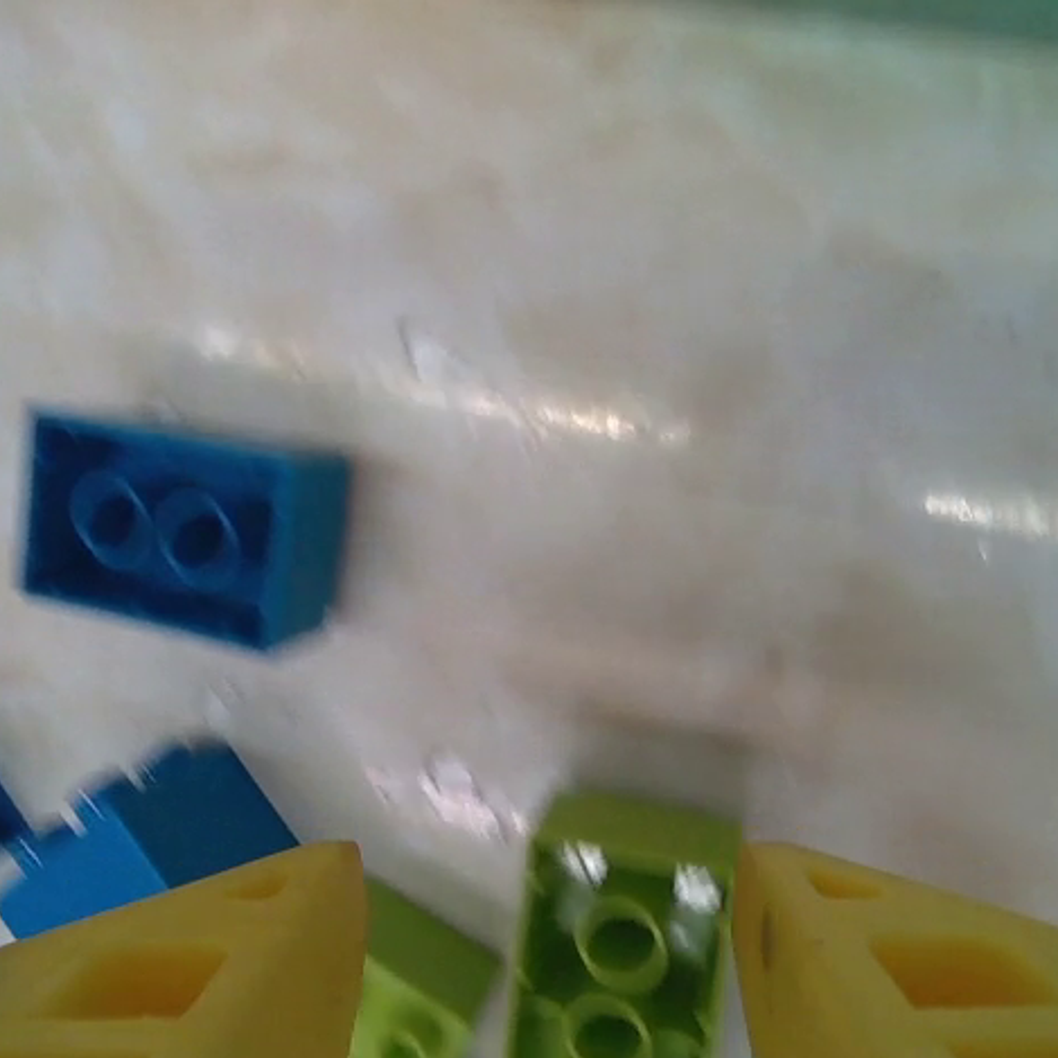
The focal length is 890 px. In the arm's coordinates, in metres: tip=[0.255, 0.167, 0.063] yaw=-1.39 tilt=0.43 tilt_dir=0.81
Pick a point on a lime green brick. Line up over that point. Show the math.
Lime green brick: pixel (616, 948)
Spot straight below the gripper: (636, 729)
Error right in the image ~ 0.001 m
Error up in the image ~ -0.029 m
Image right, in the arm's axes = (cos(yaw), sin(yaw)) = (cos(-1.39), sin(-1.39)) = (0.180, -0.984)
Image up, in the arm's axes = (-sin(yaw), cos(yaw)) = (0.984, 0.180)
Move = error right * image right + error up * image up = 0.001 * (0.180, -0.984) + (-0.029) * (0.984, 0.180) = (-0.028, -0.006) m
New position = tip + move = (0.255, 0.167) + (-0.028, -0.006) = (0.227, 0.161) m
Length of the move = sqrt((-0.028)**2 + (-0.006)**2) = 0.029 m
Lined up before moving (within 0.02 m)? 0.029 >= 0.02, so no
